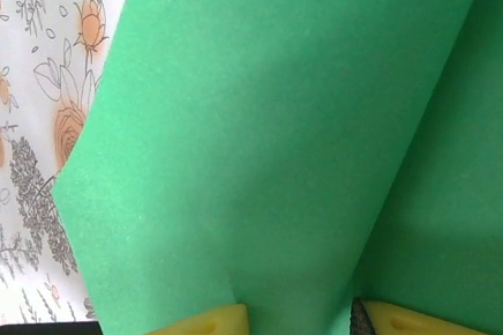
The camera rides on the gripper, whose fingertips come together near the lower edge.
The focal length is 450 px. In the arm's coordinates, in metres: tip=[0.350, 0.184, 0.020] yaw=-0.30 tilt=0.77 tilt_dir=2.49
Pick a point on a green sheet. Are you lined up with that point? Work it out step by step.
Green sheet: at (297, 7)
Spot straight below the gripper: (304, 322)
Gap right in the image ≈ 0.010 m
Gap up in the image ≈ 0.061 m
Image right, in the arm's axes = (cos(yaw), sin(yaw)) = (cos(-0.30), sin(-0.30)) = (0.955, -0.296)
Image up, in the arm's axes = (-sin(yaw), cos(yaw)) = (0.296, 0.955)
Move = gap right × image right + gap up × image up = 0.010 × (0.955, -0.296) + 0.061 × (0.296, 0.955) = (0.028, 0.055) m
New position = tip + move = (0.350, 0.184) + (0.028, 0.055) = (0.378, 0.239) m
Length of the move = √(0.028² + 0.055²) = 0.062 m
Lined up (within 0.02 m)? 0.062 ≥ 0.02, so no
